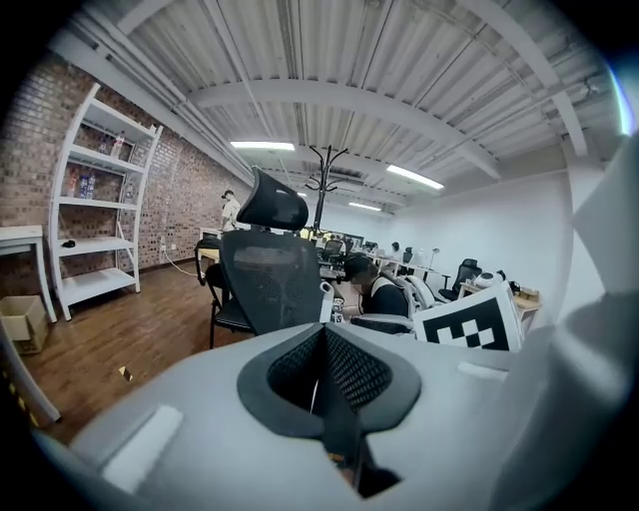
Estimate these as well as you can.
Is the surface at (326, 127) at less than 1.7 m from the camera? (yes/no)
no

How far does the camera sit from the surface at (458, 246)? I need it in metres. Reply in plain English.
Approximately 2.63 m.

Measure how far the surface at (396, 229) and the surface at (458, 246) are from each other. I need it in metres. Reply in plain English.
I get 2.37 m.

Is the surface at (205, 154) more remote from the camera than the surface at (225, 169)? (yes/no)
no

